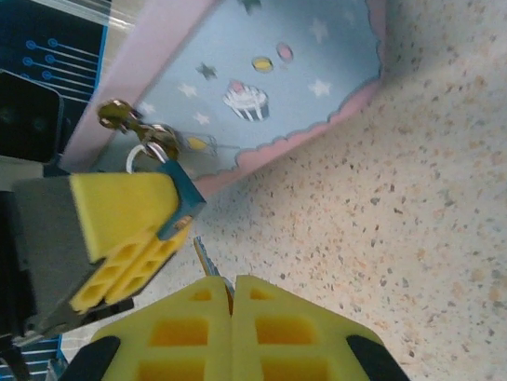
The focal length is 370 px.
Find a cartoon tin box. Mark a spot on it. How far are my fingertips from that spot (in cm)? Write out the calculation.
Where the fingertips would meet: pixel (231, 296), depth ≈ 9.3 cm
Cartoon tin box: pixel (253, 49), depth ≈ 11.5 cm
Forward = object depth - fingertip depth = 11.5 - 9.3 = 2.2 cm
Right of the fingertips ≈ 0.7 cm
Down from the fingertips ≈ -7.0 cm
Straight-line distance = √(forward² + right² + down²) = √(2.2² + 0.7² + (-7.0)²) = 7.4 cm
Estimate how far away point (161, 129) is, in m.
0.153
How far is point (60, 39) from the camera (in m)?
0.779
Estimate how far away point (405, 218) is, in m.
0.150
